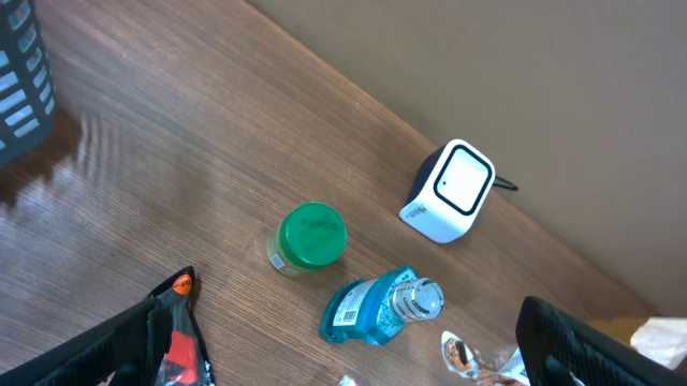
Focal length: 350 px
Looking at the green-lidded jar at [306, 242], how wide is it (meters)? I'd say 0.063 meters.
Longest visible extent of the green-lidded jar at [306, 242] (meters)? 0.093 meters or so.
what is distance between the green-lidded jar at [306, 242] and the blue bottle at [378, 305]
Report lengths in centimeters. That's roughly 9.2 centimeters.
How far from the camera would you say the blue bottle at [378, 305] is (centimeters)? About 29.7 centimeters from the camera.
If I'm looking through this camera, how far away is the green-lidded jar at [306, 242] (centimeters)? 34.1 centimeters from the camera.
